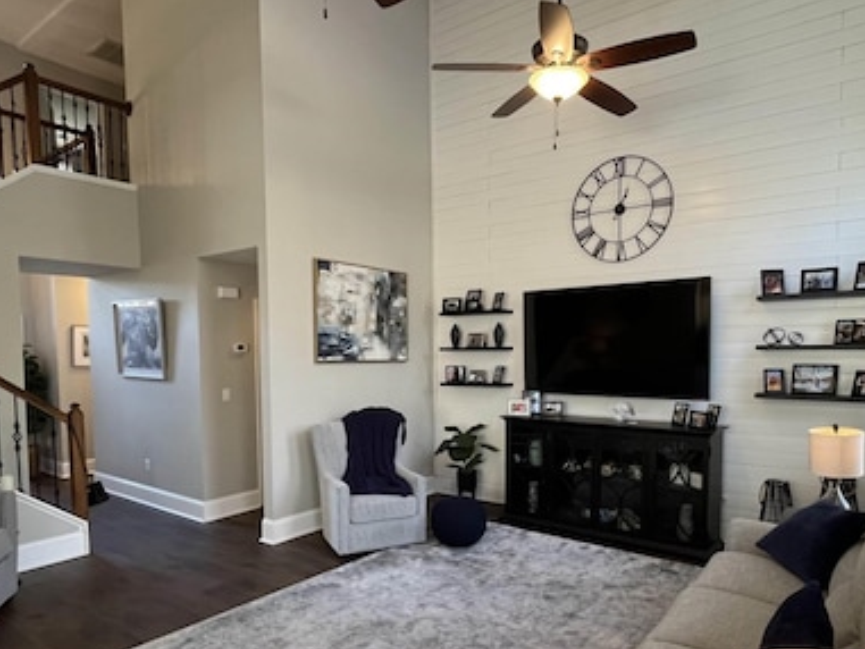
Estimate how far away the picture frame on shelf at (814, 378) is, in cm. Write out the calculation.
Endpoints: (790, 380), (838, 380)
Real span ≈ 34.2 cm
Span in the image = 838 − 790 = 48 px
Focal length ≈ 610 px
Depth = focal length × real span / span in the image = 610 × 34.2 / 48 = 434.6 cm
